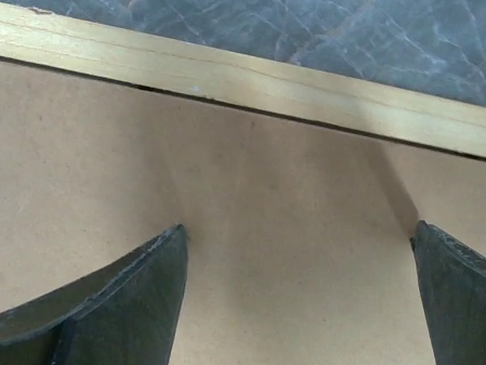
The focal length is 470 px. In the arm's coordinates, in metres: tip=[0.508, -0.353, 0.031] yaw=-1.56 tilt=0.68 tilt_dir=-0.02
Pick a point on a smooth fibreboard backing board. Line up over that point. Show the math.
Smooth fibreboard backing board: pixel (34, 165)
Where the gripper would land: (300, 227)
Error right in the picture ≈ -0.084 m
Error up in the picture ≈ 0.022 m
Picture right, in the arm's axes = (cos(yaw), sin(yaw)) = (cos(-1.56), sin(-1.56)) = (0.011, -1.000)
Picture up, in the arm's axes = (-sin(yaw), cos(yaw)) = (1.000, 0.011)
Move = error right × picture right + error up × picture up = -0.084 × (0.011, -1.000) + 0.022 × (1.000, 0.011) = (0.021, 0.084) m
New position = tip + move = (0.508, -0.353) + (0.021, 0.084) = (0.529, -0.269) m
Length of the move = √(0.021² + 0.084²) = 0.087 m
Already lined up (within 0.02 m)? 0.087 ≥ 0.02, so no
